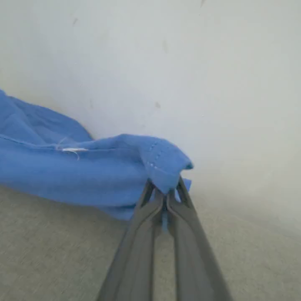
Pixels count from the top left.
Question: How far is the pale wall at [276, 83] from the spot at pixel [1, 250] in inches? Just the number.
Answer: 12.9

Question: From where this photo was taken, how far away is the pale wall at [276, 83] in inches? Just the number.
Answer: 9.4

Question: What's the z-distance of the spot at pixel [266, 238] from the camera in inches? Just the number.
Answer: 9.6

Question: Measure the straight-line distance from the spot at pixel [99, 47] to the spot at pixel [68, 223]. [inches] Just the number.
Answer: 9.5

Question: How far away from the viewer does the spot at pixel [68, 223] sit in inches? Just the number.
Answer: 8.1

